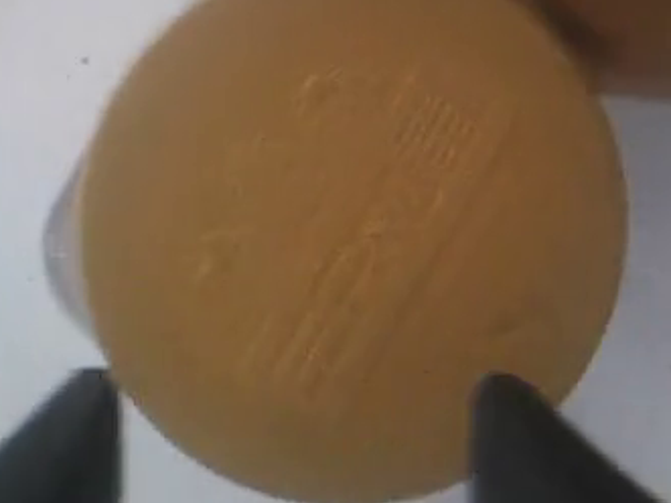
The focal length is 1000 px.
Is the gap between the fingertips and the tan-lidded nut jar seen at <357, 213> smaller than 1.9 cm? -> Nope
